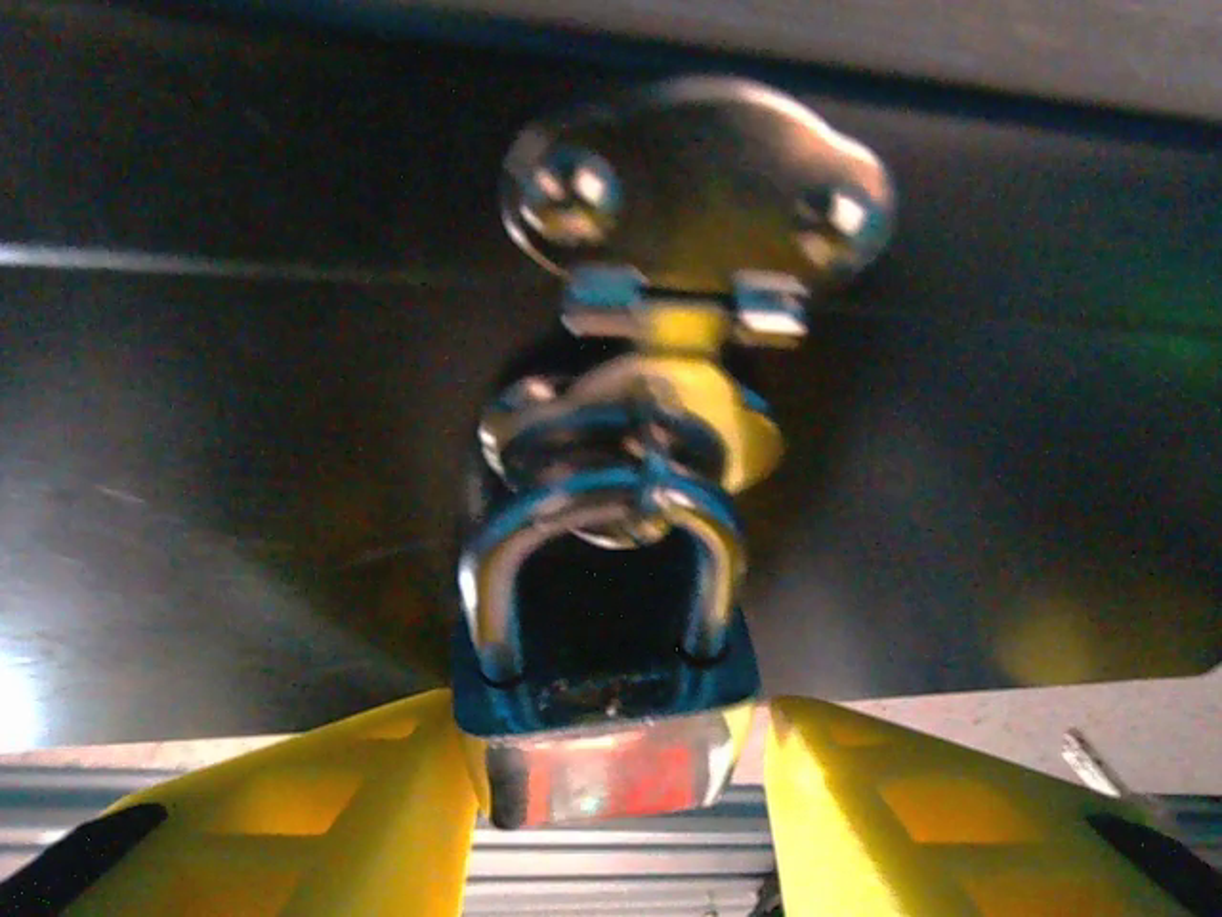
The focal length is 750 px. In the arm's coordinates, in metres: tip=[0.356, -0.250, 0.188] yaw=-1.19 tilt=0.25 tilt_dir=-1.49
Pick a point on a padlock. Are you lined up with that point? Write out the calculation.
Padlock: at (602, 763)
Where the gripper would land: (497, 289)
Offset right in the image ≈ -0.004 m
Offset up in the image ≈ 0.008 m (measured parallel to the ground, though from here the point appears below the landing spot)
Image right, in the arm's axes = (cos(yaw), sin(yaw)) = (cos(-1.19), sin(-1.19)) = (0.372, -0.928)
Image up, in the arm's axes = (-sin(yaw), cos(yaw)) = (0.928, 0.372)
Move = offset right · image right + offset up · image up = -0.004 · (0.372, -0.928) + 0.008 · (0.928, 0.372) = (0.006, 0.007) m
New position = tip + move = (0.356, -0.250) + (0.006, 0.007) = (0.362, -0.243) m
Distance to move = √(0.006² + 0.007²) = 0.009 m
Lined up (within 0.02 m)? 0.009 < 0.02, so yes
